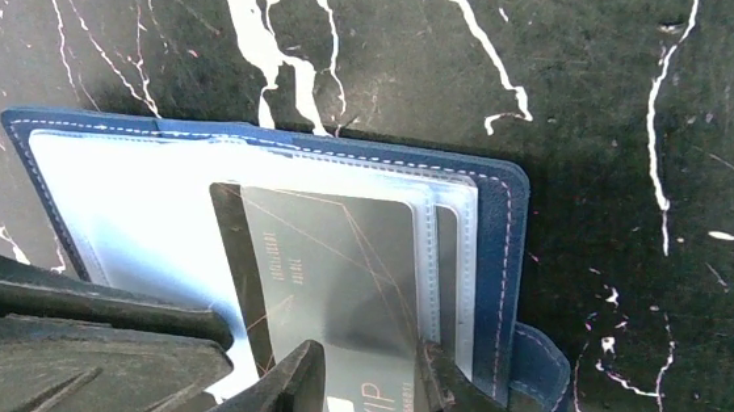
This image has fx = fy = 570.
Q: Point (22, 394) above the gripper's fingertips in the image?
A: no
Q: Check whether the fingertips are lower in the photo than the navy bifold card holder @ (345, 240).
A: yes
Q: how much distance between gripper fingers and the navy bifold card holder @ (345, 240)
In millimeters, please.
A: 30
